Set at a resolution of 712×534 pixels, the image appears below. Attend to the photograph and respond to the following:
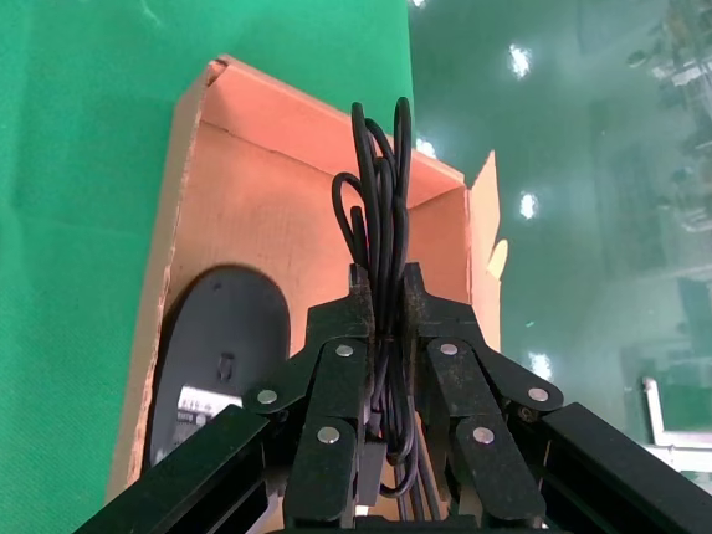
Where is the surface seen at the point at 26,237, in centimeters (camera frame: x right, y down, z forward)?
(-13.9, -1.2, 22.6)

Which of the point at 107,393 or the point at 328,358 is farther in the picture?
the point at 107,393

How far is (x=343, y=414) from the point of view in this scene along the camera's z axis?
3.67 inches

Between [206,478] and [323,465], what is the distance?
17mm

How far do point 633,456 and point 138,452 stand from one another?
191 millimetres

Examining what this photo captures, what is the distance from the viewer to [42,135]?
0.24m

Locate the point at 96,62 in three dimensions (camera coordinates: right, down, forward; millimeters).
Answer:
(-129, -101, 265)

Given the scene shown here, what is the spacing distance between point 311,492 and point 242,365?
0.628 ft

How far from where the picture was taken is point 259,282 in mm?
278

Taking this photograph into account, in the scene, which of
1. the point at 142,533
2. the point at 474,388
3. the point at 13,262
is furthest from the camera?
the point at 13,262

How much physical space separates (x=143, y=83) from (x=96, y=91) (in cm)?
2.5

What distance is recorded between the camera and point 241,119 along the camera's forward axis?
0.939 feet

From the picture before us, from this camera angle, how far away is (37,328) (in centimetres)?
22.0

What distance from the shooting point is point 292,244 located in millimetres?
307

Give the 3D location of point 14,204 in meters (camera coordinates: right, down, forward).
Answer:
(-0.145, -0.027, 0.227)

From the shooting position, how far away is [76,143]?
250 mm

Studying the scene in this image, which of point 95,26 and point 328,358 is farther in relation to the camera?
point 95,26

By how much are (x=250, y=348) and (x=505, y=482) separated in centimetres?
20.2

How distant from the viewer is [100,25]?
10.69 inches

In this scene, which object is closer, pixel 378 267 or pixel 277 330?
pixel 378 267

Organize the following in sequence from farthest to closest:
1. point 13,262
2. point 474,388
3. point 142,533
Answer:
point 13,262
point 474,388
point 142,533

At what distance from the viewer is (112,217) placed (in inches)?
9.90

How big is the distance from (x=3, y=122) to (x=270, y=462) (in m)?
0.22
